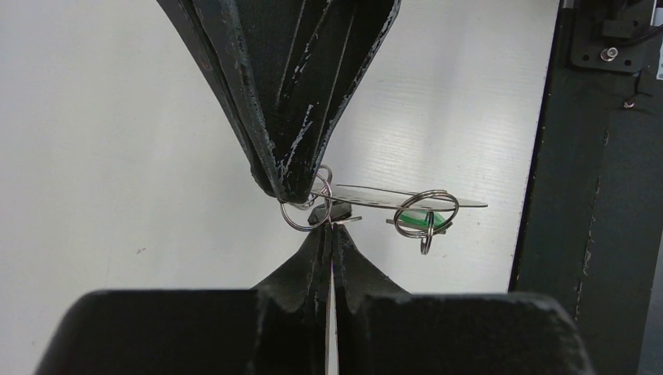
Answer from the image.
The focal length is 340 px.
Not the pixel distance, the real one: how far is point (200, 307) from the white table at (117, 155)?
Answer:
The Euclidean distance from point (200, 307) to the white table at (117, 155) measures 446 millimeters.
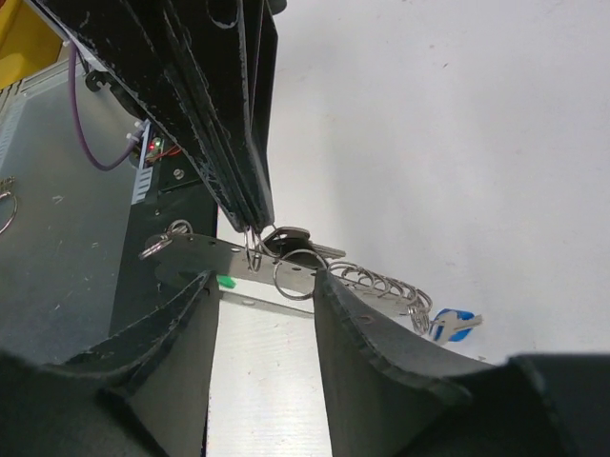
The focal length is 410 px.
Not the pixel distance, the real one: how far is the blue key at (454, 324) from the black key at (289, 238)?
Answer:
The Euclidean distance from the blue key at (454, 324) to the black key at (289, 238) measures 212 millimeters.
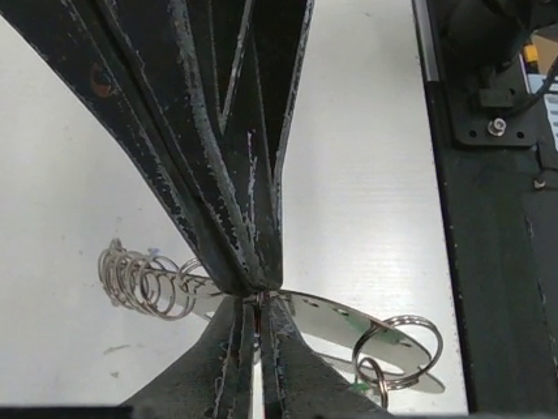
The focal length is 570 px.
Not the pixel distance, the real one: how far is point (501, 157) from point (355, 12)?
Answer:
The Euclidean distance from point (501, 157) to point (355, 12) measures 170 millimeters.
